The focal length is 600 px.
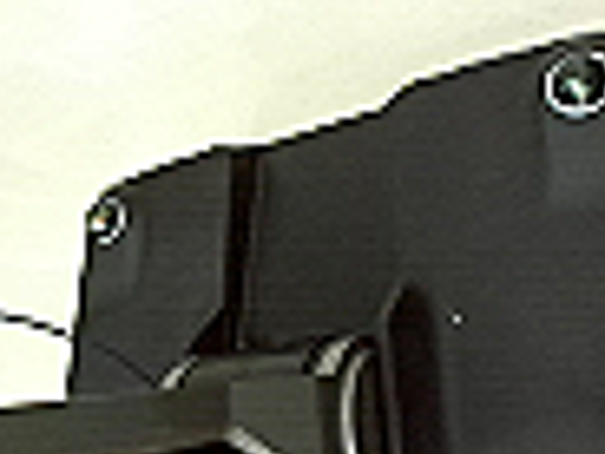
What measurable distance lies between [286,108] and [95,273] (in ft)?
1.320

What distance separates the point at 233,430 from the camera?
0.353m

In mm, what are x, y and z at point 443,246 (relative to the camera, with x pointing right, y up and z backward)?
(116, -16, -476)

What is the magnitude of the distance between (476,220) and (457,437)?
0.170 m

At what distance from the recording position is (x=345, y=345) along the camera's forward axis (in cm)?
44.1

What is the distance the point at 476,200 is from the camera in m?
0.472

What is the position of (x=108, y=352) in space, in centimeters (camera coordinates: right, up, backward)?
(-20.4, -13.4, -65.9)

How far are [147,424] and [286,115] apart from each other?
719 mm

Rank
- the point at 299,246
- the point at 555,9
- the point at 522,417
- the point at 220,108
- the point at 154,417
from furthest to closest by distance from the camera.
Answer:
1. the point at 220,108
2. the point at 555,9
3. the point at 299,246
4. the point at 522,417
5. the point at 154,417

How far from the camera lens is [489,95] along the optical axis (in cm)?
49.0

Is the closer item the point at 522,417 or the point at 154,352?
the point at 522,417

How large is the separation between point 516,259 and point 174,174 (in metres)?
0.406

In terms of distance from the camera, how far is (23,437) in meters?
0.255

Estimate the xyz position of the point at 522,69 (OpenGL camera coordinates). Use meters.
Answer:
(0.184, 0.133, -0.479)

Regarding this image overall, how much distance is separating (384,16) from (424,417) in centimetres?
65.6

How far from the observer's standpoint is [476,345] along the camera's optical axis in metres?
0.440

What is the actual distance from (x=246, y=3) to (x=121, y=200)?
0.517 metres

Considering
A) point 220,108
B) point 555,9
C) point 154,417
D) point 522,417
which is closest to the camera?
point 154,417

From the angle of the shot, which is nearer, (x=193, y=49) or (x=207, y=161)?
(x=207, y=161)

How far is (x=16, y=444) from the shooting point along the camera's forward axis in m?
0.254

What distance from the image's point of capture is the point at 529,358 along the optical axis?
418 millimetres

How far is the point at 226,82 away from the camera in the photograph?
3.417 ft

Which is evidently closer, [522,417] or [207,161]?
[522,417]
